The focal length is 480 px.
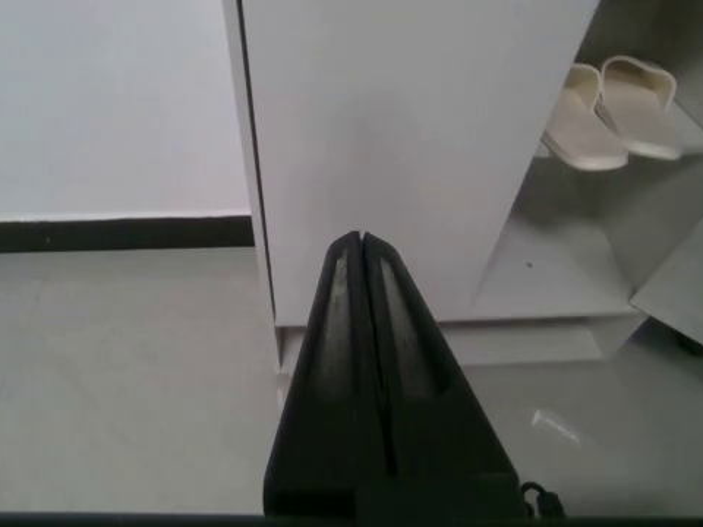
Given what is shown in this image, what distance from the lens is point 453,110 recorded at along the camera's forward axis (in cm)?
38.4

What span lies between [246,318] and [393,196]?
1.311 feet

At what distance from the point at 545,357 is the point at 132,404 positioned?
0.622m

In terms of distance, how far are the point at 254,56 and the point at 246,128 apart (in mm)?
56

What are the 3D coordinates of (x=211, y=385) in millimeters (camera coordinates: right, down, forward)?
(-207, 179, 687)

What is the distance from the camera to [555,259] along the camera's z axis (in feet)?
2.253

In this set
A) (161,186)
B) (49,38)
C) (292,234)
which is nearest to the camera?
(292,234)

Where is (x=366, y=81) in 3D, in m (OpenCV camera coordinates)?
(0.010, -0.135, 0.356)

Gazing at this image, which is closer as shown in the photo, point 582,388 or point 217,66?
point 217,66

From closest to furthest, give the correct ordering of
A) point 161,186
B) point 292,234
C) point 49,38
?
1. point 292,234
2. point 49,38
3. point 161,186

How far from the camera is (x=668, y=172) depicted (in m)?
0.583

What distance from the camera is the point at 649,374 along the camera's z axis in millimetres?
769

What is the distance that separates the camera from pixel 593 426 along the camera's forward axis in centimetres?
70.6

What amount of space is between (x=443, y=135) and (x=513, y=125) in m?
0.057

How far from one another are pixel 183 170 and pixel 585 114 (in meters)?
0.536

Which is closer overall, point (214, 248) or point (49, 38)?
point (49, 38)

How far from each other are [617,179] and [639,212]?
0.218 feet

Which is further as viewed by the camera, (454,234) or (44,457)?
(44,457)

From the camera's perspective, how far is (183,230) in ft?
2.558

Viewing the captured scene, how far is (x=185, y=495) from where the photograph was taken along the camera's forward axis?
595 mm

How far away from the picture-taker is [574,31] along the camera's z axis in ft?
1.133

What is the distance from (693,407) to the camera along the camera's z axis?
73.8 centimetres

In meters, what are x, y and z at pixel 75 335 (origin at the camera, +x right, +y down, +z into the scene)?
(-0.431, 0.113, 0.713)
